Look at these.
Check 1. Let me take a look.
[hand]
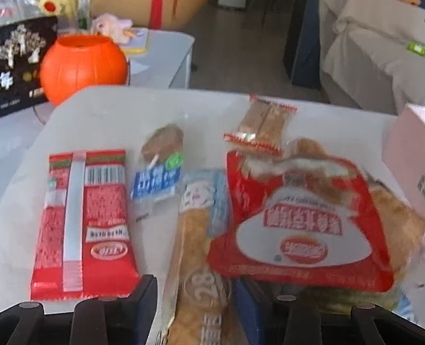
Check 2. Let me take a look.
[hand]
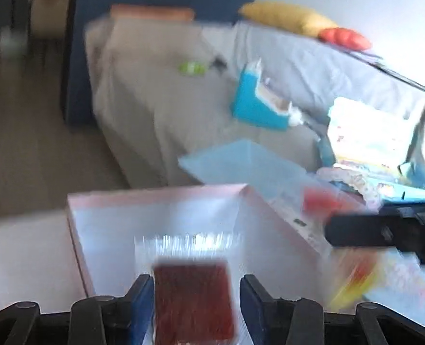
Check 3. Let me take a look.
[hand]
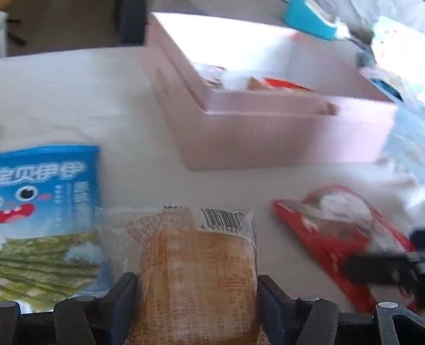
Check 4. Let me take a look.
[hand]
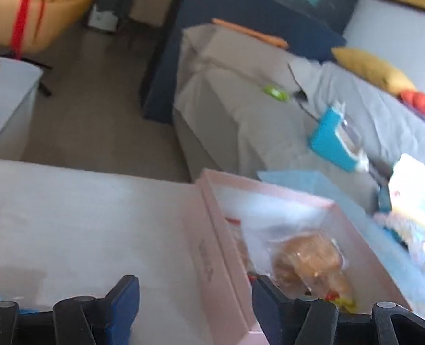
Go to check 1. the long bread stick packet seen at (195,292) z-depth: 16cm
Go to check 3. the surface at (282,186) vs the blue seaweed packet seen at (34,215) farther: the surface at (282,186)
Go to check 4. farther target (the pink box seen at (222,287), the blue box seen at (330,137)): the blue box
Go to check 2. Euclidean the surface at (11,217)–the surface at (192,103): 76cm
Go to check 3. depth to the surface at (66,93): 32cm
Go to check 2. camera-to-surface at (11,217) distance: 114cm
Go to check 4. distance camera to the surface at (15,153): 86cm
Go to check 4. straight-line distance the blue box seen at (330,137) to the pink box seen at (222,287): 88cm
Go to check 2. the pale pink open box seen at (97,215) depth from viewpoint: 32cm
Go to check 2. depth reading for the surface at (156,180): 106cm
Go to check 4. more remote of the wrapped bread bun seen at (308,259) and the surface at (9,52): the surface at (9,52)
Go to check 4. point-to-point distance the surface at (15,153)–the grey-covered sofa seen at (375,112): 135cm
